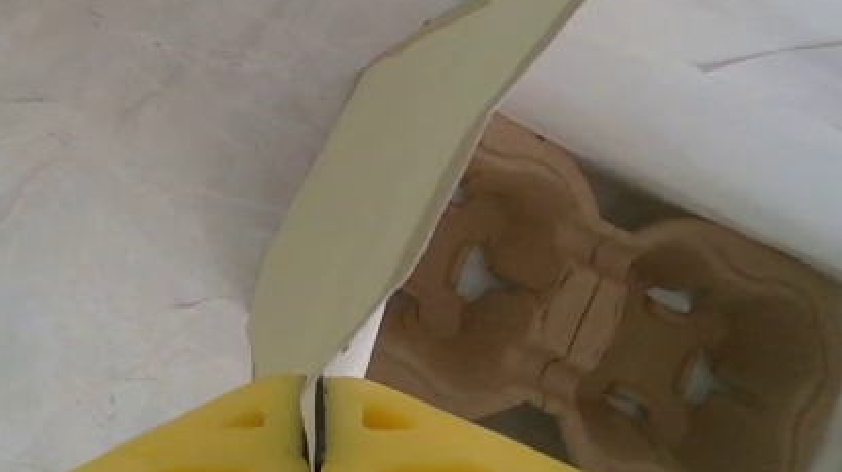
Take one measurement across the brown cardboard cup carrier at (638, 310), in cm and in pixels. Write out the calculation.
True size ≈ 9.4 cm
Opposite edges: (568, 453), (685, 217)
Apparent size = √((685 - 568)² + (453 - 217)²) = 263 px
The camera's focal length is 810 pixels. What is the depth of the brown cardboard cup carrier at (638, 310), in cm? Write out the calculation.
Depth = focal length · true size / apparent size = 810 · 9.4 / 263 = 29.0 cm
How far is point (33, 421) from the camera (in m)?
0.32
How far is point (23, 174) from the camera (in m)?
0.32
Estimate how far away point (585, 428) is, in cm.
28.7
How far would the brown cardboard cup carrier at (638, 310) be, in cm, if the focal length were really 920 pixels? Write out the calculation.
Depth = focal length · true size / apparent size = 920 · 9.4 / 263 = 32.9 cm
